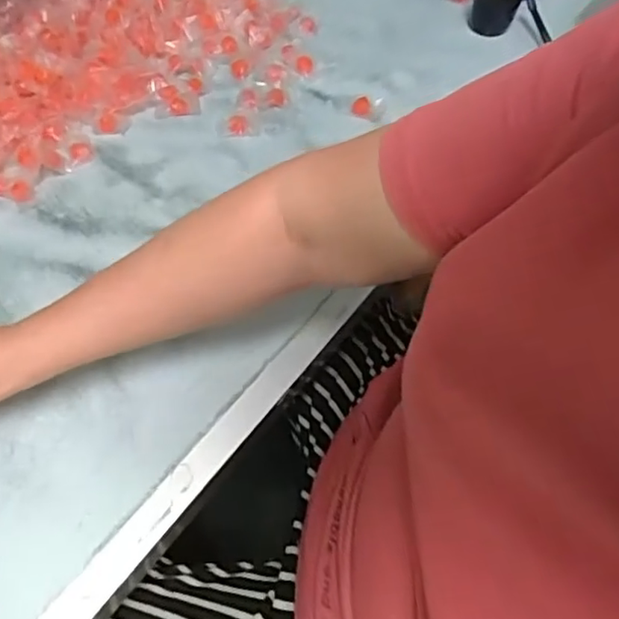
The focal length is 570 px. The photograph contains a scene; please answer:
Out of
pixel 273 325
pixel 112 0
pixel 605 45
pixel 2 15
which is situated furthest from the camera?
pixel 112 0

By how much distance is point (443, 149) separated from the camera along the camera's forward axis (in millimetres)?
280

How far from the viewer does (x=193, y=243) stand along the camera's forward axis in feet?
1.213

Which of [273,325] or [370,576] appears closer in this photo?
[370,576]

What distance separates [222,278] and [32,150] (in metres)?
0.319

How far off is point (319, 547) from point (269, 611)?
10.3cm

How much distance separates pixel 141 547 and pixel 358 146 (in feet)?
1.022

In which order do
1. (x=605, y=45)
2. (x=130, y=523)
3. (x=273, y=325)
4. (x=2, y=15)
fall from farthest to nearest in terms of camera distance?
(x=2, y=15), (x=273, y=325), (x=130, y=523), (x=605, y=45)

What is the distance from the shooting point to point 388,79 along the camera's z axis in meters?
0.682

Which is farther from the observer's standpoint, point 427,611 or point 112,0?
point 112,0

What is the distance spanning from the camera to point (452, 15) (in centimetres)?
73.5

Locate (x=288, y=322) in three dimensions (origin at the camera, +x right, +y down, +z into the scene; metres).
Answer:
(-0.021, 0.007, 0.511)

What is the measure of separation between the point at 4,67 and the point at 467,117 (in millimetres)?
534

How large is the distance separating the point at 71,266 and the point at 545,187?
427mm

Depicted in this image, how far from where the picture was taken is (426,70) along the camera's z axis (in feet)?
2.286

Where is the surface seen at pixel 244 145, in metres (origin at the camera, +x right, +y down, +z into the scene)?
(-0.072, -0.183, 0.608)

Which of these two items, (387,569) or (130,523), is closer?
(387,569)

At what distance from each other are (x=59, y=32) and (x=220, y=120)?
0.214 meters

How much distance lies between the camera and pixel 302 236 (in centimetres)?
36.7

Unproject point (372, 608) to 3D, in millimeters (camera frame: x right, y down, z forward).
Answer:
(29, 158, 364)

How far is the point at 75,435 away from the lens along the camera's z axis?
45.6 cm

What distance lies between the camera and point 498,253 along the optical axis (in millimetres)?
265

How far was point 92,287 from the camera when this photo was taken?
379 mm
